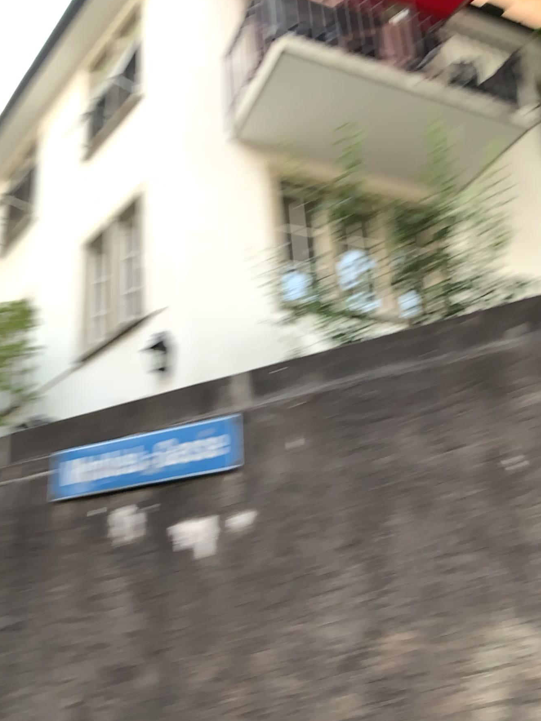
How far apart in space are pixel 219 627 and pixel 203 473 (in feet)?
1.74

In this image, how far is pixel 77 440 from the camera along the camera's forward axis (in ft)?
9.06

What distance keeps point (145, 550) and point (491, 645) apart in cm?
125

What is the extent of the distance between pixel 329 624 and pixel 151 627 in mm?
670

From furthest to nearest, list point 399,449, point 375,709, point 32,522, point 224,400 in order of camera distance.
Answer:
1. point 32,522
2. point 224,400
3. point 399,449
4. point 375,709

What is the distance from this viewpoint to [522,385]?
2.03m

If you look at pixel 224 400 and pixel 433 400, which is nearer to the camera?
pixel 433 400

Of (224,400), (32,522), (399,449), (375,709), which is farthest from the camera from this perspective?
(32,522)

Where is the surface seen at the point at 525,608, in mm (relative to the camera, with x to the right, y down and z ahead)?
(702, 685, 1802)

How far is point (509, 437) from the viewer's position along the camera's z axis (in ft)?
6.54

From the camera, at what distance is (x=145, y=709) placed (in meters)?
2.19

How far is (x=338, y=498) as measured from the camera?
2.17 meters

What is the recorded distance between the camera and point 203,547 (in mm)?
2329

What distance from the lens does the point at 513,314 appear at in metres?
2.11

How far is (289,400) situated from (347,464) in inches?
13.0

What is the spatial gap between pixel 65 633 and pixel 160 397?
0.95m

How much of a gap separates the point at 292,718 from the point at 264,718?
0.31 feet

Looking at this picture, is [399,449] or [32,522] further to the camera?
[32,522]

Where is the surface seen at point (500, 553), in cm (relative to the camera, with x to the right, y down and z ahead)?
(66, 56, 188)

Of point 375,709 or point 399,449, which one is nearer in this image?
point 375,709

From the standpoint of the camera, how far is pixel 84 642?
7.89 feet

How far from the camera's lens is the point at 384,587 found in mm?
1996

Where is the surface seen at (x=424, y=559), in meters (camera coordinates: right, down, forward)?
(0.46, 0.60, 1.97)
